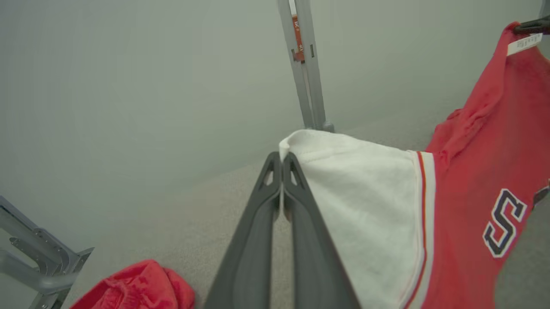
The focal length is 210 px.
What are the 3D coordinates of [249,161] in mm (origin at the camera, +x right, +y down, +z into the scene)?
(-91, 46, 750)

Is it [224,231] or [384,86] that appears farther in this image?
[384,86]

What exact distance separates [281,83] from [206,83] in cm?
22.0

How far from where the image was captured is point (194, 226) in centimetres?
31.4

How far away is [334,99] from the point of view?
2.298 feet

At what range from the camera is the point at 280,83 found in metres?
0.644

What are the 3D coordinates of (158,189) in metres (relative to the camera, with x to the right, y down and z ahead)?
(-0.404, 0.144, 0.727)

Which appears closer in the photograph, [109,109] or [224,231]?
[224,231]

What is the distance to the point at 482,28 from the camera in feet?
2.259

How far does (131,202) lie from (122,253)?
490 millimetres

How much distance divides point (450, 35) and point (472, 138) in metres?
0.702

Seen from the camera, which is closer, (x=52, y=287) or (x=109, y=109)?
(x=109, y=109)

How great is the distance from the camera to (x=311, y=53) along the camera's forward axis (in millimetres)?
616

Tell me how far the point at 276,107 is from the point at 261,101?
5.4 centimetres

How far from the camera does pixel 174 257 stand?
276mm

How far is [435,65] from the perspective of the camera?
0.722m

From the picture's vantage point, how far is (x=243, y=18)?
54.1cm
